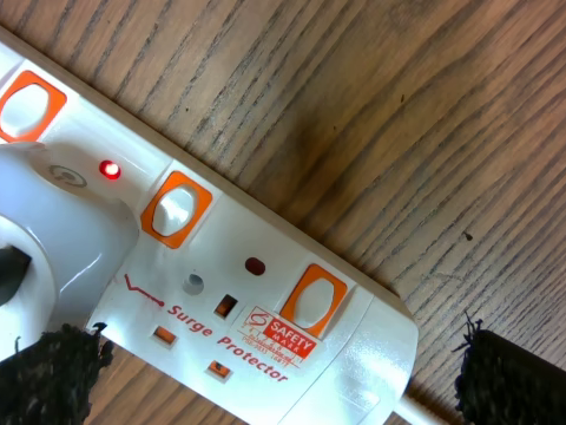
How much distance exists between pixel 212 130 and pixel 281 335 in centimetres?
7.6

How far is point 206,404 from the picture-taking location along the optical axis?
0.168 meters

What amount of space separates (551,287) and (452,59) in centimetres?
9.6

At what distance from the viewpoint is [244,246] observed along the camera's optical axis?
0.125m

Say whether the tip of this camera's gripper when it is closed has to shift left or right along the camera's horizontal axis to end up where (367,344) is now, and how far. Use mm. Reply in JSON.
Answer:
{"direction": "right", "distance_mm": 29}

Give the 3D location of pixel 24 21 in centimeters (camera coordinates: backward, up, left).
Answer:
(-13.0, 6.6, 8.9)

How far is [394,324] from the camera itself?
132 mm

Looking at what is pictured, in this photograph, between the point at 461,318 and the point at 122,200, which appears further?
the point at 461,318

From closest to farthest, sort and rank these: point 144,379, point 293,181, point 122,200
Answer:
point 122,200
point 293,181
point 144,379

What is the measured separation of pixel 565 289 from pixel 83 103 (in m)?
0.187

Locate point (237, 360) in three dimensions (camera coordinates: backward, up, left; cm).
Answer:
(-13.1, -5.1, 1.6)

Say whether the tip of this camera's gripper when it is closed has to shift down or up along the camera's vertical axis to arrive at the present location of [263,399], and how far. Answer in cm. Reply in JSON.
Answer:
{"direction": "down", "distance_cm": 3.2}

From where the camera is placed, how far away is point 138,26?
130mm

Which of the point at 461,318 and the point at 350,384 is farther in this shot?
the point at 461,318

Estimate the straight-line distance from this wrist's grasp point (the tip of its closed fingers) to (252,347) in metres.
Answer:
0.038

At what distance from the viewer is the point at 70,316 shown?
9.8cm

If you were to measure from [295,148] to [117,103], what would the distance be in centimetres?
6.6

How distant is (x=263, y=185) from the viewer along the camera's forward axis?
14.2 centimetres

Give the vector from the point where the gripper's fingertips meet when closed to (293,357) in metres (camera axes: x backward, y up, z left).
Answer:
(-0.035, -0.015, -0.004)

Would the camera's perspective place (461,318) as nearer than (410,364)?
No

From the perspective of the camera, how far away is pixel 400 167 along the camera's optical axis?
0.457 ft

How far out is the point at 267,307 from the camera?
127mm

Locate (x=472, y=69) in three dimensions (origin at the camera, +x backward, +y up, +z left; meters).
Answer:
(-0.131, 0.049, -0.065)

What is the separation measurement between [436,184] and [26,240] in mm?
129

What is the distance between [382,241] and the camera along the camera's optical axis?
14.6cm

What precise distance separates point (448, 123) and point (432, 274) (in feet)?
0.188

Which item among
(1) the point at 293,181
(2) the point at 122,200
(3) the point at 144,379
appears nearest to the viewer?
(2) the point at 122,200
